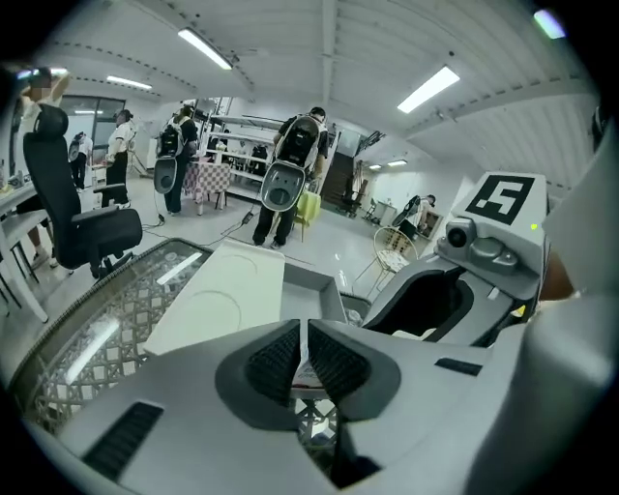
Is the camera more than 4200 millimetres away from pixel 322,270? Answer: no
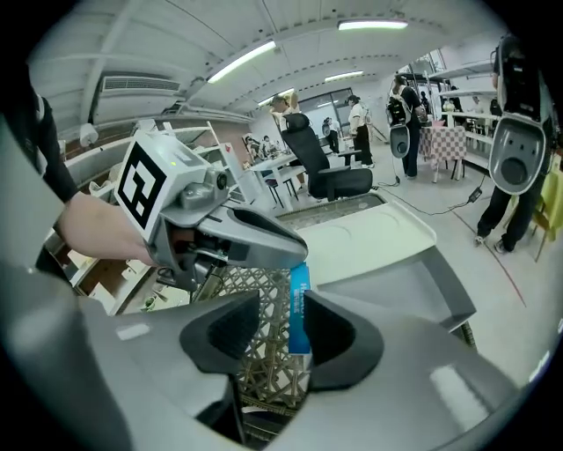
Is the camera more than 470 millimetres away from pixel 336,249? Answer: no
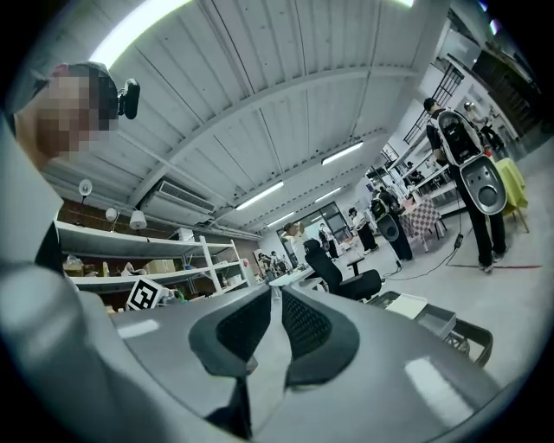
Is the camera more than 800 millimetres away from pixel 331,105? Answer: yes
